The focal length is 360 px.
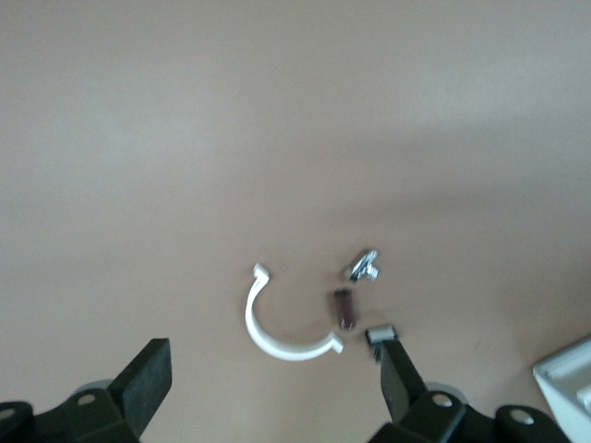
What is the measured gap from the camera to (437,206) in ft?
1.847

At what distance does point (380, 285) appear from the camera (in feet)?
1.937

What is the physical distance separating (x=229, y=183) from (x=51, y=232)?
28.8 cm

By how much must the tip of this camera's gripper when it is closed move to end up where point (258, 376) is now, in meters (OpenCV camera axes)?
(-0.060, 0.200, 0.457)

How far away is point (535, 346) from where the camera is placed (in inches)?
24.78

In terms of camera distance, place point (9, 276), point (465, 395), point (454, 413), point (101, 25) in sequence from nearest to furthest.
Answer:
point (454, 413) < point (101, 25) < point (9, 276) < point (465, 395)

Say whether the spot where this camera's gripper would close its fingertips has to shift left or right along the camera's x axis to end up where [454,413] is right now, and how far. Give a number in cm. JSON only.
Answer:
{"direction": "right", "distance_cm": 5.4}

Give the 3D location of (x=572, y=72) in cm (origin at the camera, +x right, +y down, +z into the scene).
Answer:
(40.5, -22.6, 52.4)

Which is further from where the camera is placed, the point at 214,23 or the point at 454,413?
the point at 214,23

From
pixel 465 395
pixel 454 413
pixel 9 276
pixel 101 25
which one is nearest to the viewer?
pixel 454 413

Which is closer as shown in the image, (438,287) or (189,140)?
(189,140)

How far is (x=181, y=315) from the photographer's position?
0.589 meters

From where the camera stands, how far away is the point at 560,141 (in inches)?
21.53

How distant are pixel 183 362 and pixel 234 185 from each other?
0.318 meters

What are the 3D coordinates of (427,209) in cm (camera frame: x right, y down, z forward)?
(20.3, -2.6, 56.3)

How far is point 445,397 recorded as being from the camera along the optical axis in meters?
0.106

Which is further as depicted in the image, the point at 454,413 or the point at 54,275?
the point at 54,275

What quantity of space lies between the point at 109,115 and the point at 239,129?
0.615ft

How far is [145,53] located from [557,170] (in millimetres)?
642

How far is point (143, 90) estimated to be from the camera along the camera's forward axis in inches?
19.92

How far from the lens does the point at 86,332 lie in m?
0.590

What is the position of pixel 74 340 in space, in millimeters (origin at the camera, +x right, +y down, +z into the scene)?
(-374, 191, 592)

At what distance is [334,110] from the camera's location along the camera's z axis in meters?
0.523

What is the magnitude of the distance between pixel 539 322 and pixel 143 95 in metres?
0.742

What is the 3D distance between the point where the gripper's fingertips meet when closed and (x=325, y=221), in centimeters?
40.6

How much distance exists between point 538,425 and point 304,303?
0.508 metres

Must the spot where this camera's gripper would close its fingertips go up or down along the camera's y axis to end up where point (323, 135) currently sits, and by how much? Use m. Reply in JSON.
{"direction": "up", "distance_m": 0.196}
